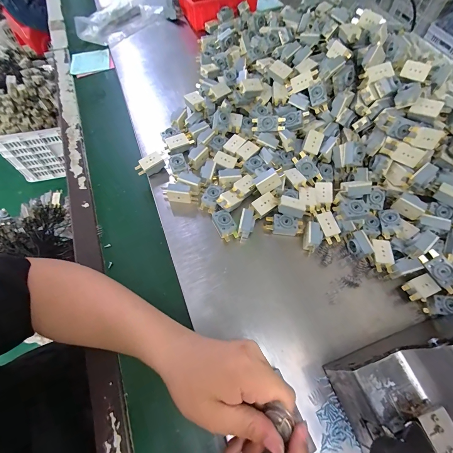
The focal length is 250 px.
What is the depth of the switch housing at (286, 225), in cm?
39.6
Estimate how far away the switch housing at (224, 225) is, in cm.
39.1
